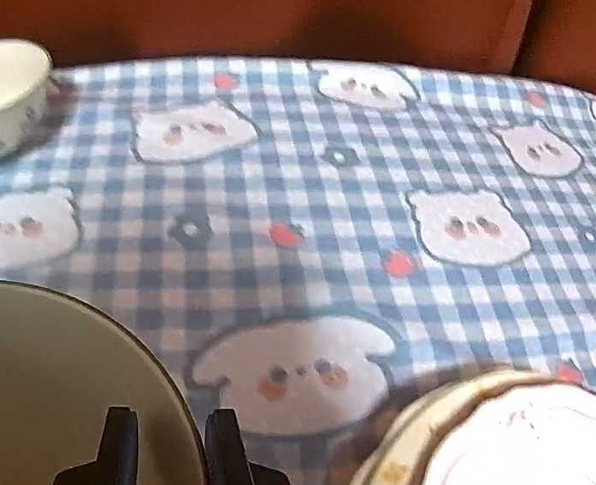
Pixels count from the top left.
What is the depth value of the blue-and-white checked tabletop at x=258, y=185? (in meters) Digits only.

0.39

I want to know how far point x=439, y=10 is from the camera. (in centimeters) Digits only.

49

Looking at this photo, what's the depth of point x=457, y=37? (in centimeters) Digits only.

51

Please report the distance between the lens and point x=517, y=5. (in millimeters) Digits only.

478

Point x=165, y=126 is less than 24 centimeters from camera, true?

No

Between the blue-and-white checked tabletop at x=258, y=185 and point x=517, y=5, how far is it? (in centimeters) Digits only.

35

